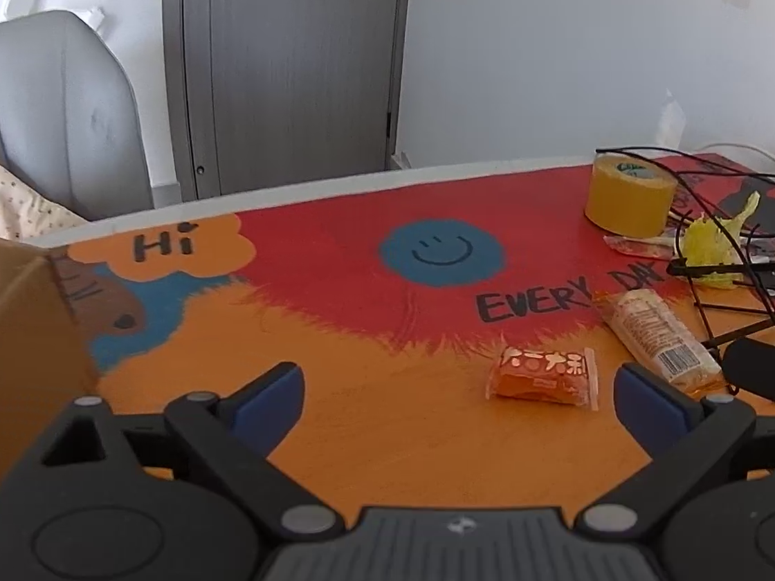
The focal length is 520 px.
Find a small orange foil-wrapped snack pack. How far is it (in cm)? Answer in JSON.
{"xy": [564, 377], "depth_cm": 27.0}
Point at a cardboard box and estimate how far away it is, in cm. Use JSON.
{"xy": [23, 362], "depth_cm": 15.3}
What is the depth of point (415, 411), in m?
0.265
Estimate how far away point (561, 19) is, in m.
1.061
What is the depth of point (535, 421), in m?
0.266
